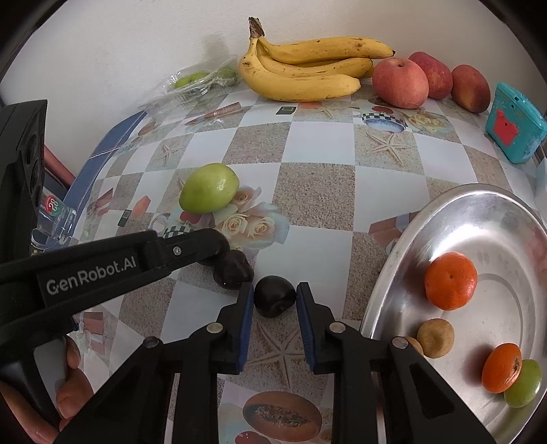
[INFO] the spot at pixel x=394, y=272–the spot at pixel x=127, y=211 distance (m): 0.292
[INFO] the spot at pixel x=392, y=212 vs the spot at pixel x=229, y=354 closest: spot at pixel x=229, y=354
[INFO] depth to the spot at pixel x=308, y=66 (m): 0.231
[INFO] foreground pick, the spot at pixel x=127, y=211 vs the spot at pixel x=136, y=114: spot at pixel x=127, y=211
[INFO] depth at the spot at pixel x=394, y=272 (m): 0.094
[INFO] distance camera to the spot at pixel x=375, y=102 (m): 0.203
